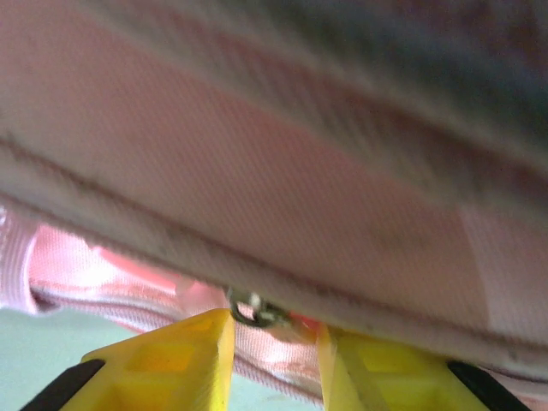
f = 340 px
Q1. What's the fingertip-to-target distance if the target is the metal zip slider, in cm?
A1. 1.2 cm

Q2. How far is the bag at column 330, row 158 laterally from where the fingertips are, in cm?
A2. 1.0 cm to the right

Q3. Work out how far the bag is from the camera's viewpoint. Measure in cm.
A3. 6.5 cm

